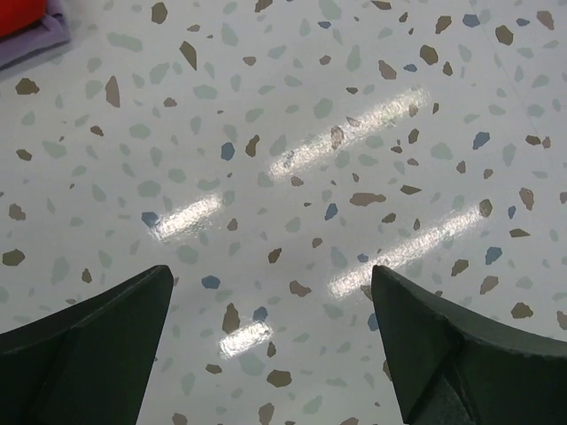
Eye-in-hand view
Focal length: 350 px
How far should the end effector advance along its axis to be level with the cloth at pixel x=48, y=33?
21.0 centimeters from the fingertips.
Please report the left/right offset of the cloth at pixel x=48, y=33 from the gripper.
It comes to 18.2 centimeters to the left.
